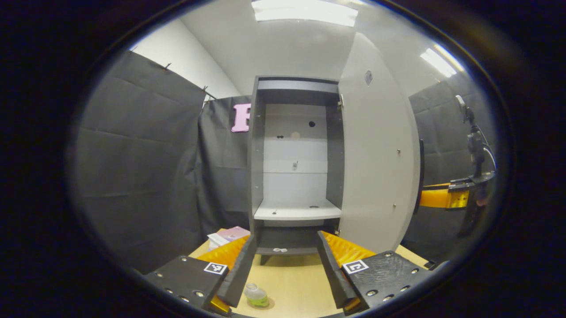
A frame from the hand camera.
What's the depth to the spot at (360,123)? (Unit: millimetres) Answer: 370 millimetres
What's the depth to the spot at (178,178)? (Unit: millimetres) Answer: 830 millimetres
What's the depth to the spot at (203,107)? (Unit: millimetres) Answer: 1144 millimetres
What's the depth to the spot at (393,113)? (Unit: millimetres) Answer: 221 millimetres
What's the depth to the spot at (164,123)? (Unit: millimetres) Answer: 698 millimetres
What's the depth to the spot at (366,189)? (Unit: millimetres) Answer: 332 millimetres
